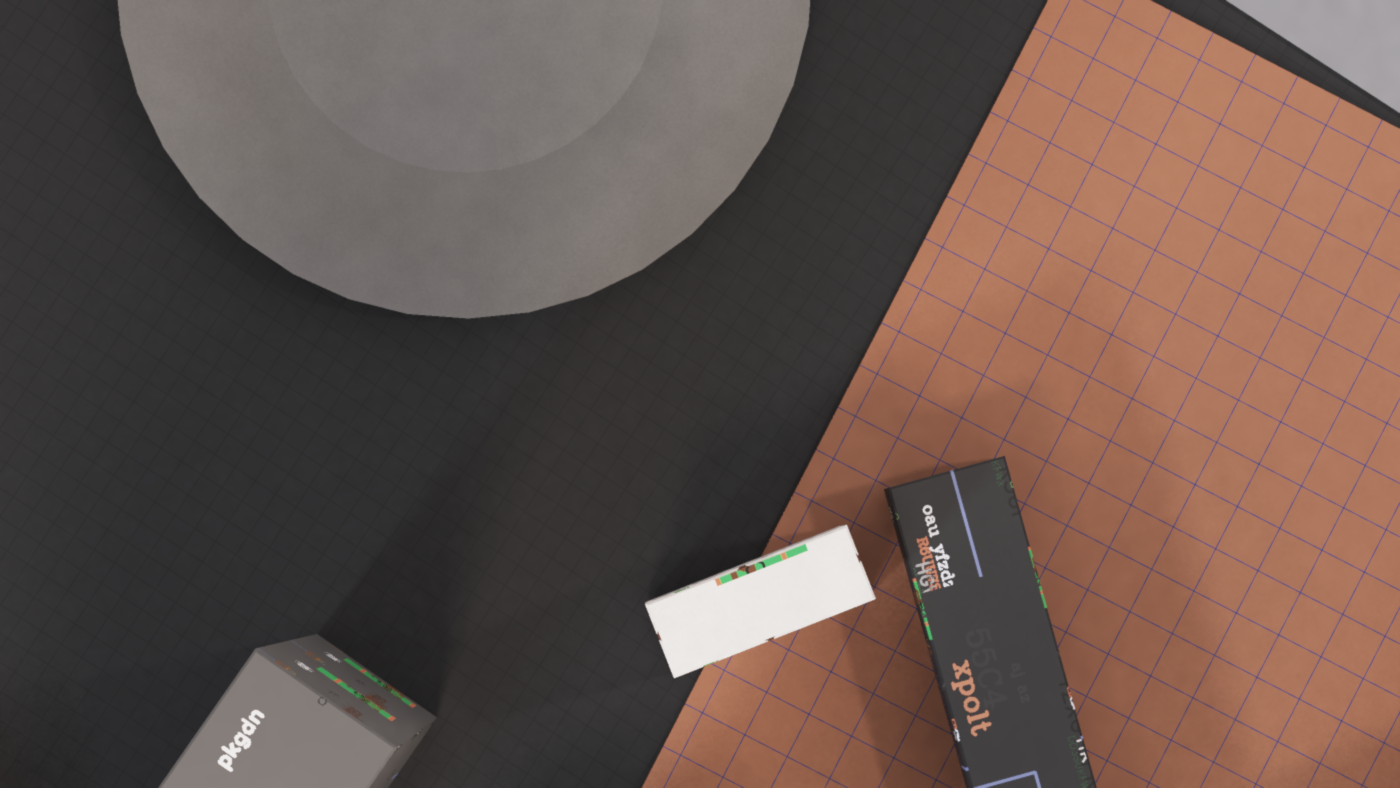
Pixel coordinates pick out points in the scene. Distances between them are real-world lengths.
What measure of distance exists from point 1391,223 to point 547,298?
0.984ft

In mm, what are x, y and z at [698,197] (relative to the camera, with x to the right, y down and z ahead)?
(-1, -69, 1875)

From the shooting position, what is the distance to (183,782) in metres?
1.590

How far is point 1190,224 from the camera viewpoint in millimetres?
1888

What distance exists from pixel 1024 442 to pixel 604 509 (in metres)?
0.150

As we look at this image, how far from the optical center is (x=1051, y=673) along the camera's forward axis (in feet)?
6.055

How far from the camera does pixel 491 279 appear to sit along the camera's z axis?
6.149 ft

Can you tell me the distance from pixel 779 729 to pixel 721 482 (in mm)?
90

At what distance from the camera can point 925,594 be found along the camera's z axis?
1.846 meters

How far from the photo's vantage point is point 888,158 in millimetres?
1890

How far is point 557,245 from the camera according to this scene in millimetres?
1876

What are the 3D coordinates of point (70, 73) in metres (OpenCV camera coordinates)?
(-0.223, -0.113, 1.888)

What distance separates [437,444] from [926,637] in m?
0.186

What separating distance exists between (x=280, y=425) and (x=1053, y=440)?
0.896ft

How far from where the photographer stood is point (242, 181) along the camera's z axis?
6.151 feet

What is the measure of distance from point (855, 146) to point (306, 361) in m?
0.209

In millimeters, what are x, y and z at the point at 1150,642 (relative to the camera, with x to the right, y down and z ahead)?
(159, 88, 1883)

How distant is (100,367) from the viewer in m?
1.885
